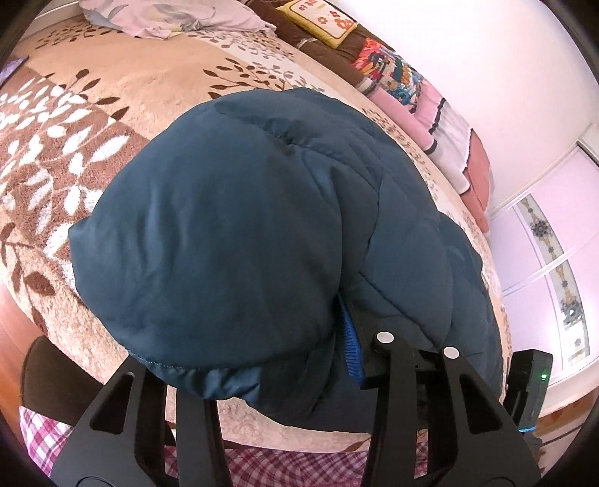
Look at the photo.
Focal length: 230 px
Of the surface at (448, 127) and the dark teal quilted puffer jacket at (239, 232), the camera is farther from the surface at (448, 127).
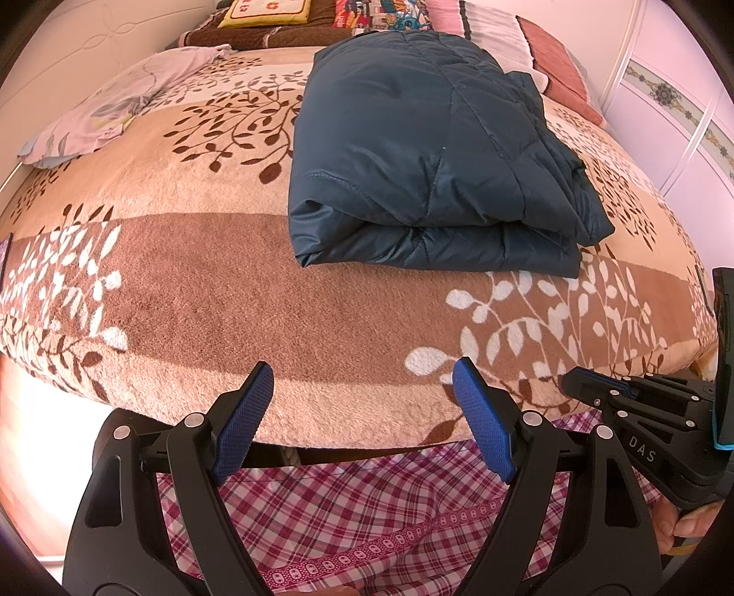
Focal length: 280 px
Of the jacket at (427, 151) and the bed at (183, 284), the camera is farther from the bed.
